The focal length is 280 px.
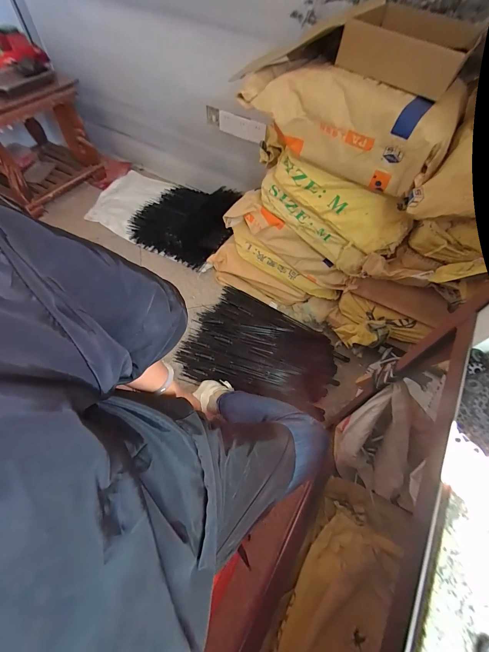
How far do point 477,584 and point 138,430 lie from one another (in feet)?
1.12

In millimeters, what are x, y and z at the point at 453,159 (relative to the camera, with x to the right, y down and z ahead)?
(459, -366, 621)

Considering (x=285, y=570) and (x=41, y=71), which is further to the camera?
(x=41, y=71)

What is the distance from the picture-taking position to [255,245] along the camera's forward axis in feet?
4.09

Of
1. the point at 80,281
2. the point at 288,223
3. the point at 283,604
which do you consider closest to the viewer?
the point at 80,281

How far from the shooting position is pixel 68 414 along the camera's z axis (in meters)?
0.15

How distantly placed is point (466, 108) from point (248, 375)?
1065mm

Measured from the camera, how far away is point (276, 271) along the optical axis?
128.8cm

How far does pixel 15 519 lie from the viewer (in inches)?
4.78

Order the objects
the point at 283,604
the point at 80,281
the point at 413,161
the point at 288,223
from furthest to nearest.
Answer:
the point at 288,223 > the point at 283,604 > the point at 413,161 > the point at 80,281

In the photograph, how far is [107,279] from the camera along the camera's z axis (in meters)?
0.23

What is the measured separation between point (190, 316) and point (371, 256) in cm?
79.8

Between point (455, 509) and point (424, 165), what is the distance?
26.82 inches

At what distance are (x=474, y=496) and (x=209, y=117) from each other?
1865 millimetres

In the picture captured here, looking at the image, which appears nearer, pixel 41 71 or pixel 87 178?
pixel 41 71

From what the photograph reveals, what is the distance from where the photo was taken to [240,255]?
1365 mm

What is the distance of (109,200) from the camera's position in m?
2.01

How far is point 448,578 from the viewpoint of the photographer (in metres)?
0.24

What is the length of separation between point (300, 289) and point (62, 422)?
1.21 metres

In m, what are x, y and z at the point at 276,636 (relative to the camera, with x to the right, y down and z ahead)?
(0.078, 0.768, 0.699)

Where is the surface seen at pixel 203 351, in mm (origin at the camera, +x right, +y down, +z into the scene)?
(-164, 104, 1145)

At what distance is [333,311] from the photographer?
1.24 m

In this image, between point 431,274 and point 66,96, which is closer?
point 431,274
